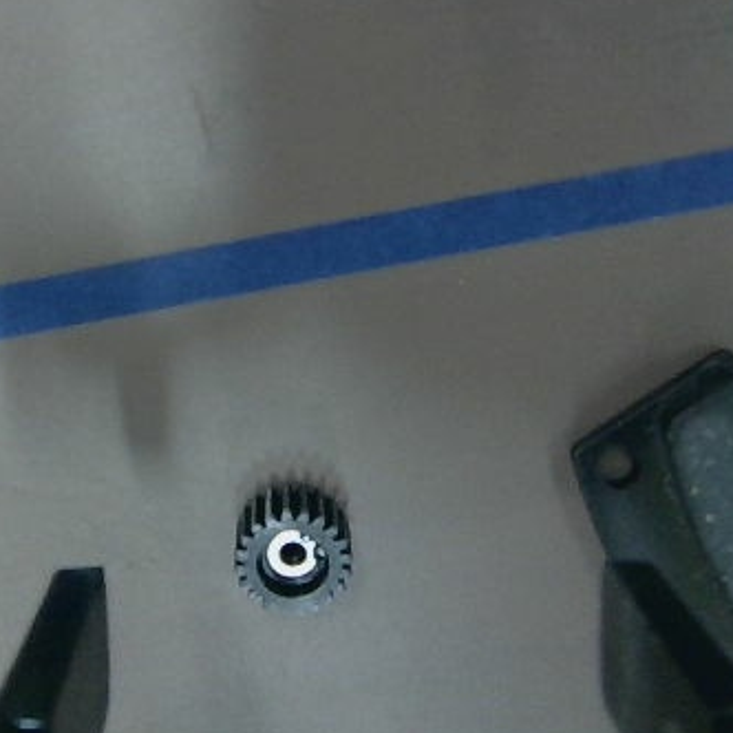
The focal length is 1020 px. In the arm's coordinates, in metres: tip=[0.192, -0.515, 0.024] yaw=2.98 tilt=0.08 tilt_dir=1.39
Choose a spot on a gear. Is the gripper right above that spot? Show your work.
Gear: pixel (292, 533)
Spot straight below the gripper: (340, 525)
Gap right in the image ~ -0.009 m
Gap up in the image ~ -0.001 m
Image right, in the arm's axes = (cos(yaw), sin(yaw)) = (cos(2.98), sin(2.98)) = (-0.987, 0.161)
Image up, in the arm's axes = (-sin(yaw), cos(yaw)) = (-0.161, -0.987)
Move = gap right * image right + gap up * image up = -0.009 * (-0.987, 0.161) + (-0.001) * (-0.161, -0.987) = (0.009, 0.000) m
Target = tip + move = (0.192, -0.515) + (0.009, 0.000) = (0.201, -0.515) m
Distance to move = sqrt(0.009**2 + 0.000**2) = 0.009 m
Lined up (within 0.02 m)? 0.009 < 0.02, so yes
